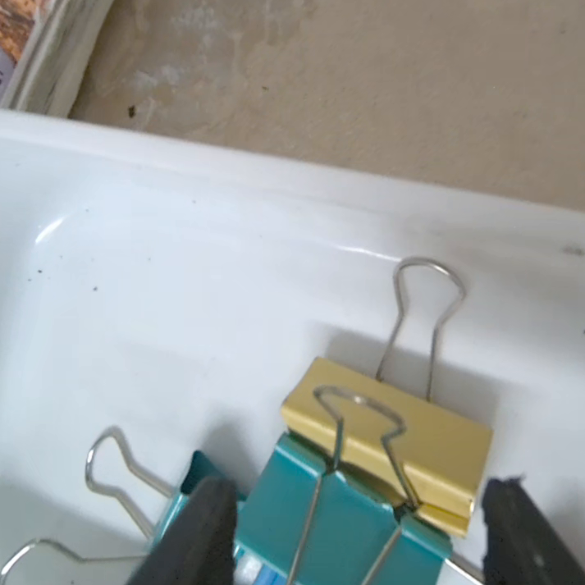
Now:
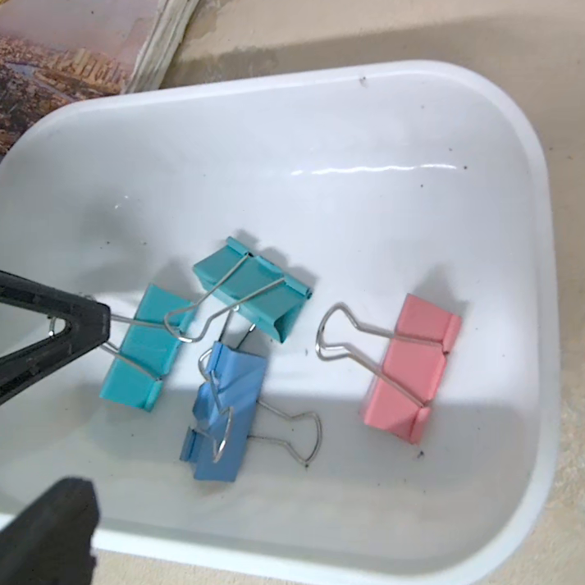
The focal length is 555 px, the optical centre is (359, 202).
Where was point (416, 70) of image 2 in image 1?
out of view
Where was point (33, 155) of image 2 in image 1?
out of view
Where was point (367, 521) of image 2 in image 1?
out of view
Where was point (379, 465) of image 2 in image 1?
out of view
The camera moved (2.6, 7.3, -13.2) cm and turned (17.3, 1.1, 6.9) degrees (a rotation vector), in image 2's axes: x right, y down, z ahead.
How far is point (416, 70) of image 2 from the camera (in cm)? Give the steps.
Same point in image 1: out of view, so can't triangulate
Estimated depth ≈ 20.8 cm
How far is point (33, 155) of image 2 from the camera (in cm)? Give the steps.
Same point in image 1: out of view, so can't triangulate
Estimated depth ≈ 25.9 cm
